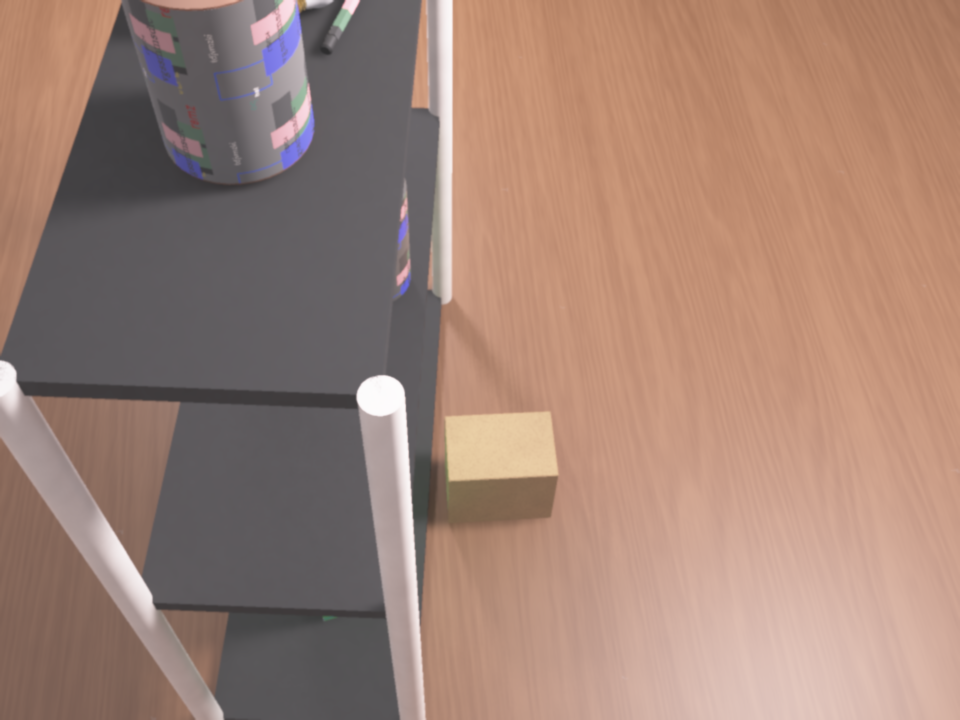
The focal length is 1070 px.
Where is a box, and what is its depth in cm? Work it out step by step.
Pixel: (500, 467)
Endpoints: (445, 469), (556, 464)
Apparent size = sqrt((556 - 445)^2 + (469 - 464)^2) = 111 px
True size ≈ 9.6 cm
Depth = focal length * true size / apparent size = 1070 * 9.6 / 111 = 92.5 cm
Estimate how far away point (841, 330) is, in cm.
112.6
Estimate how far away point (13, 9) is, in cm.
138.2
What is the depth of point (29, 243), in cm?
116.5
